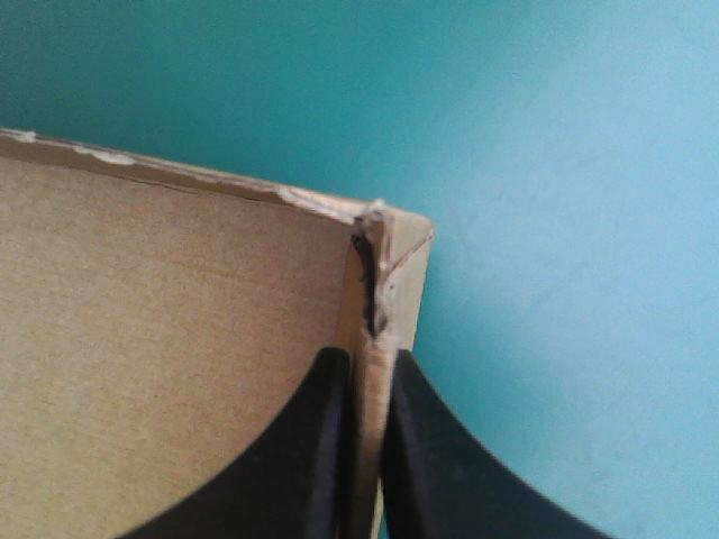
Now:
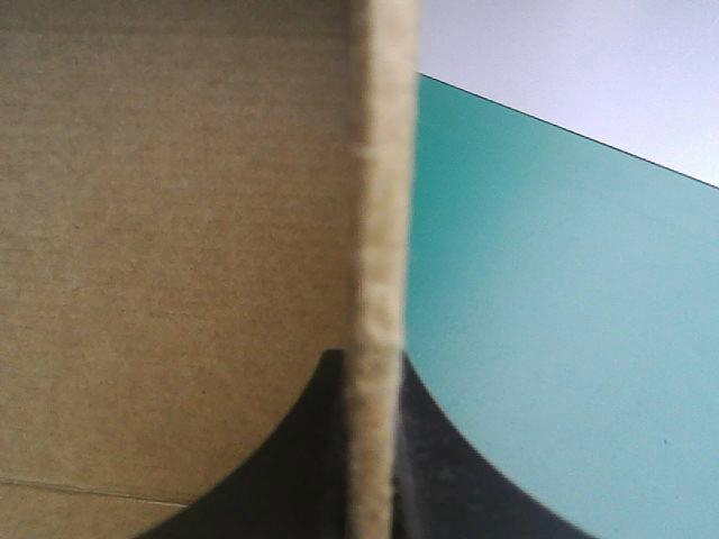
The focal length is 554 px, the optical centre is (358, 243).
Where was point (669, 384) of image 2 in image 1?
out of view
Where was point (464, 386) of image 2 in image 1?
[558, 241]
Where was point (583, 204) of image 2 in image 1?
out of view
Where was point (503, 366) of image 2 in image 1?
[637, 208]
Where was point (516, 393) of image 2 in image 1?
[654, 258]
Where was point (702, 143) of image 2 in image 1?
out of view
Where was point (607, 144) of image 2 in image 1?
out of view
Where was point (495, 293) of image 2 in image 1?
[640, 66]
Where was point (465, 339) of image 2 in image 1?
[569, 155]
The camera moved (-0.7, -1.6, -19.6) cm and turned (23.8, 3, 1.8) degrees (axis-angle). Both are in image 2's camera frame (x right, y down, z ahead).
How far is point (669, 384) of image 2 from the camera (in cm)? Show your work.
Match in image 1: out of view, so can't triangulate
Depth by eye ≈ 39.0 cm
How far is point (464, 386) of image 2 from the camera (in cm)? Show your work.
Match in image 1: (558, 241)
Lens distortion: small
With the camera's turn undone = (558, 241) rotated by (-23.8, -3, -1.8) degrees = (545, 476)
Shift in y = 476 − 386 = 90 px
Pixels from centre = 476 − 243 = 233 px
Depth = (focal length × move down − pixels from centre × move ahead) ÷ shift = (554 × (-1.6) − 233 × (-19.6)) ÷ 90 = (-886.4 − (-4566.8)) ÷ 90 = 3680.4 ÷ 90 = 40.9 cm
